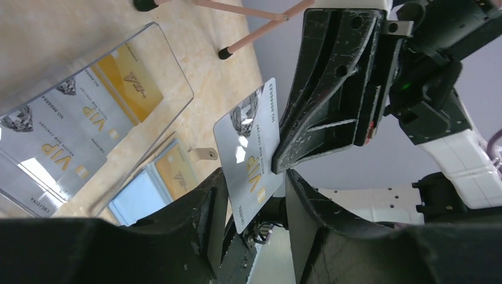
Would a 80 millimeters advance of the TCP along its approach vector fall short of the yellow credit card near (128, 81)?
=> yes
Are you pointing at the silvery credit card near (246, 129) closely enough that the miss is under 17 millimeters?
=> no
Robot self-check: advance 21 millimeters in gripper direction; still short of the silvery credit card near (246, 129)?
=> no
Relative to my fingertips, how far to the side is the yellow credit card near (128, 81)?
=> left: 143 millimeters
